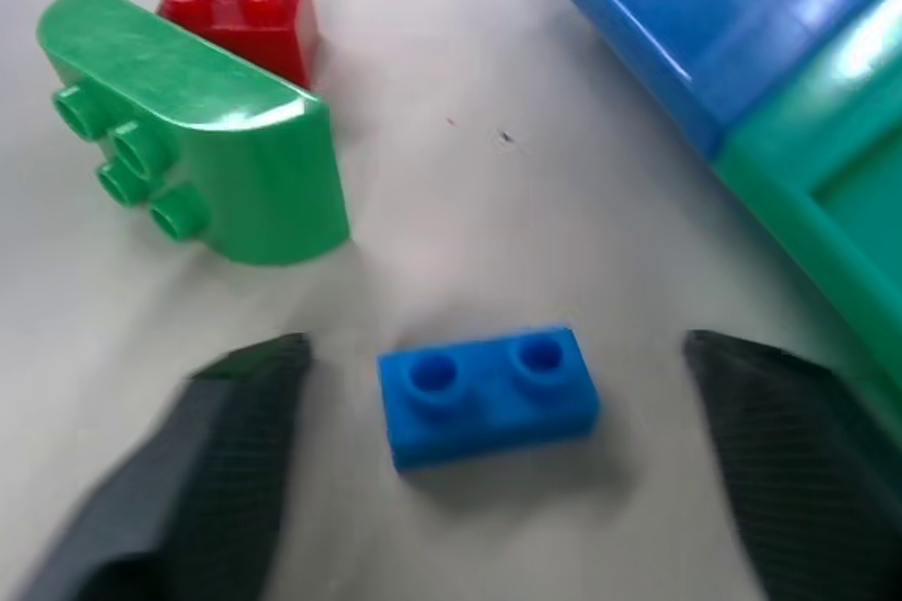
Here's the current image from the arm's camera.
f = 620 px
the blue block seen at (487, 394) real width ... 1.7 cm
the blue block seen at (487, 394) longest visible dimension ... 3.1 cm
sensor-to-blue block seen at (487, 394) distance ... 9.1 cm
